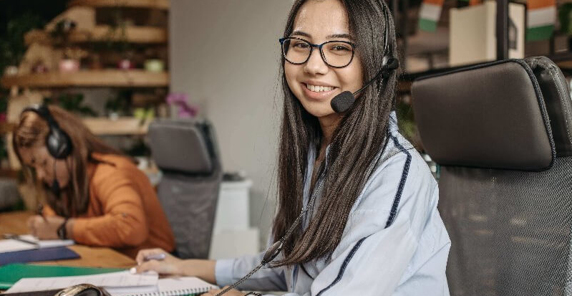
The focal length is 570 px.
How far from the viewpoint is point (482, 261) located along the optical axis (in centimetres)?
106

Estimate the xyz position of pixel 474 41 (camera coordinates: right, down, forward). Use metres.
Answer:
(0.80, -0.46, 2.40)

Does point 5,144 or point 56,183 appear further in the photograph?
point 5,144

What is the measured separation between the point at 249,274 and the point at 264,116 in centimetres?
241

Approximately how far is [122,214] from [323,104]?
1048mm

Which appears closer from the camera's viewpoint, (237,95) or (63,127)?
(63,127)

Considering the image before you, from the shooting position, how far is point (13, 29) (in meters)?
4.97

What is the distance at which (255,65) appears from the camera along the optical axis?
3454 mm

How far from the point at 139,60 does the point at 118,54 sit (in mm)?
219

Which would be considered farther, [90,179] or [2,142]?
[2,142]

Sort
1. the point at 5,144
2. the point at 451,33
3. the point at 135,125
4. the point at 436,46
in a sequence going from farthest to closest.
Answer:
the point at 436,46 > the point at 5,144 > the point at 135,125 > the point at 451,33

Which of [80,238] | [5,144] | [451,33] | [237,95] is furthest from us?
[5,144]

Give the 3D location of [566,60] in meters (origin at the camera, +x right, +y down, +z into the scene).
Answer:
(0.77, -0.24, 1.55)

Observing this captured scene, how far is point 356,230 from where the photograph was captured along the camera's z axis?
0.86m

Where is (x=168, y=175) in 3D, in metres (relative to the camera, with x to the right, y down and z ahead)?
(-0.47, 0.11, 2.27)

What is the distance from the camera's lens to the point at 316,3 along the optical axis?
39.1 inches

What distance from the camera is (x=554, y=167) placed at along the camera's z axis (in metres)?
0.94

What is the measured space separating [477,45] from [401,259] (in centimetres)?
179

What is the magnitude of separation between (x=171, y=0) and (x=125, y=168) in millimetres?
2900

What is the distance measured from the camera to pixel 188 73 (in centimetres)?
434

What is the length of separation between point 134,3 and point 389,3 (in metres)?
2.50

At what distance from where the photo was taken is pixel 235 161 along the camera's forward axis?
3717 mm

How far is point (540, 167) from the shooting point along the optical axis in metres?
0.95
